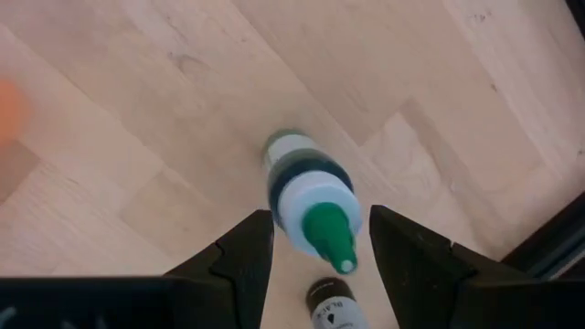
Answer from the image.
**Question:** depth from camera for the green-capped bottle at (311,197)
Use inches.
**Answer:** 4 in.

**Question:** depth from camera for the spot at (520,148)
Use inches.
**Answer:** 8 in.

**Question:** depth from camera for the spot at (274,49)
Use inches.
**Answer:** 7 in.

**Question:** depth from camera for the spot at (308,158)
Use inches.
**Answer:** 5 in.

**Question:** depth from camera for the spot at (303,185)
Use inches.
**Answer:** 4 in.

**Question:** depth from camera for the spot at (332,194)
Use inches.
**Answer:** 4 in.

